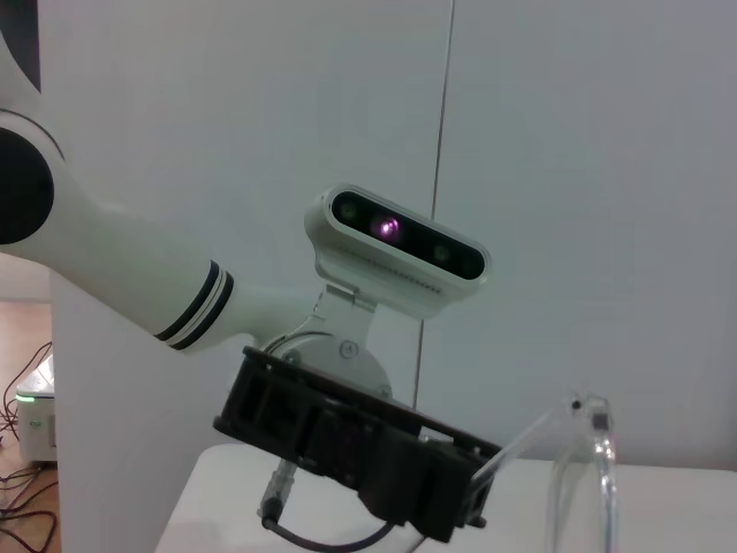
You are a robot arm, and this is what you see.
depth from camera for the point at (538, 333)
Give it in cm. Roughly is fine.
75cm.
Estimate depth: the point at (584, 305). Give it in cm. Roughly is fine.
74cm.
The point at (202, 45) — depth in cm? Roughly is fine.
67cm.
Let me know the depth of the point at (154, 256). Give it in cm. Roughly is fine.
36cm.
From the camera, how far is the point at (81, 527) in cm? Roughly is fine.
81cm.
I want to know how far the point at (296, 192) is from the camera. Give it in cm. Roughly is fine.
71cm.
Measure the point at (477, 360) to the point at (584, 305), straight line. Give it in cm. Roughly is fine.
13cm.
